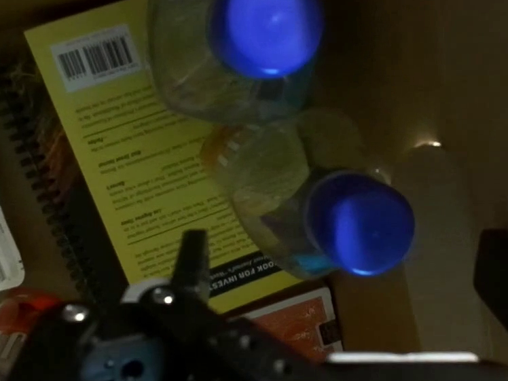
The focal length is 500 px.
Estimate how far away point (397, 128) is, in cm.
19.1
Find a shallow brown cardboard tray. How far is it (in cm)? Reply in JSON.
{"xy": [444, 68], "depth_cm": 15.3}
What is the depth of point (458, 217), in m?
0.17
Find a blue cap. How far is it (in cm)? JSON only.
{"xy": [266, 14], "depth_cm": 12.9}
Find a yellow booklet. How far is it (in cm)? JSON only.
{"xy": [136, 141], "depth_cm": 31.3}
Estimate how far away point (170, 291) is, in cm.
11.7
